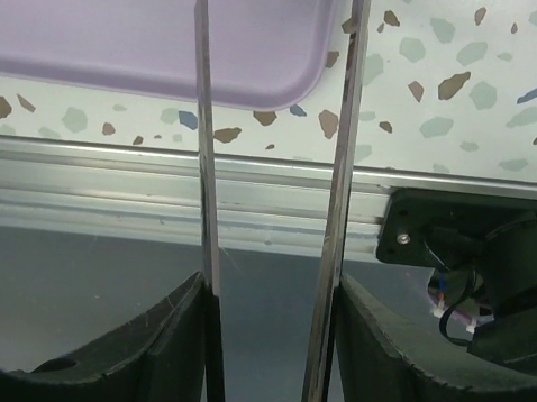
Q1. How far is the lavender tray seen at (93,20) from the end effector fingertips, in millimetres?
A1. 191

